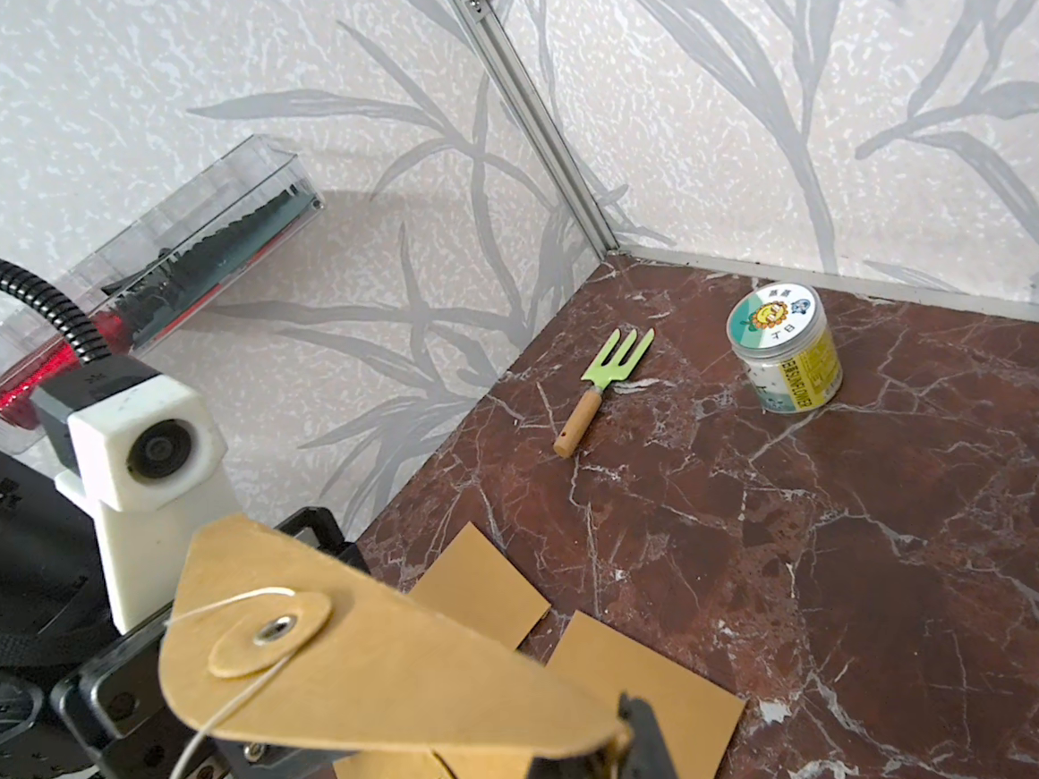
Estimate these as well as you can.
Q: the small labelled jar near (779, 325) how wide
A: 7.7 cm, roughly.
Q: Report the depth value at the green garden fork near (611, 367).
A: It's about 73.5 cm away.
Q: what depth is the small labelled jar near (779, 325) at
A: The camera is 52.7 cm from the small labelled jar near (779, 325).
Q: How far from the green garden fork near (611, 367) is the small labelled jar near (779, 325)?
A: Best guess: 25.3 cm.
